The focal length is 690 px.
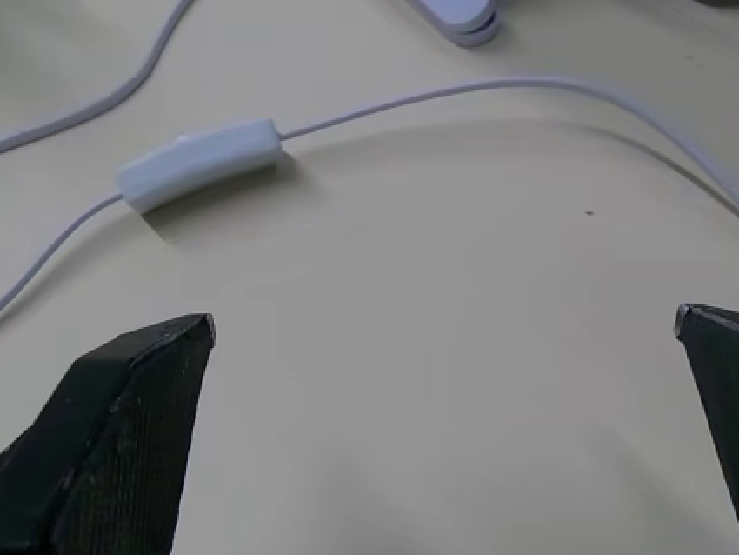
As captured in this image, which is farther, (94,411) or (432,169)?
(432,169)

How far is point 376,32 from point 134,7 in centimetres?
11.2

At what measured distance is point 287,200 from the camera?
25.1 cm

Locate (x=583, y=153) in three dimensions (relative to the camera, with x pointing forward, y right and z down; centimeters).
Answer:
(25.7, 8.1, -4.7)

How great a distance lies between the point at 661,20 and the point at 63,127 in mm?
255

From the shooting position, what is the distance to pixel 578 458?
0.172m

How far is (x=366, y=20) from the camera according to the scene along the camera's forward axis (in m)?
0.301

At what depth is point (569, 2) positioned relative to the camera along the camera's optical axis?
30.2 centimetres

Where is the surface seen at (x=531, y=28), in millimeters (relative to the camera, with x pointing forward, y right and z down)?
(294, 70, -108)

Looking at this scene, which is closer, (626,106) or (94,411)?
(94,411)

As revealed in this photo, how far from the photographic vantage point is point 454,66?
28.4 cm

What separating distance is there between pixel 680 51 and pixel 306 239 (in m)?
0.178

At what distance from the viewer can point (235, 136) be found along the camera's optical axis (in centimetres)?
24.4

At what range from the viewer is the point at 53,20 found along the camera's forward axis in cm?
30.9

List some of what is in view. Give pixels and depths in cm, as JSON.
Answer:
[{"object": "switch", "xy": [200, 162], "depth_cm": 24.0}]

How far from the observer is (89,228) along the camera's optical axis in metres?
0.247

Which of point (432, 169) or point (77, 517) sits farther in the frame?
point (432, 169)
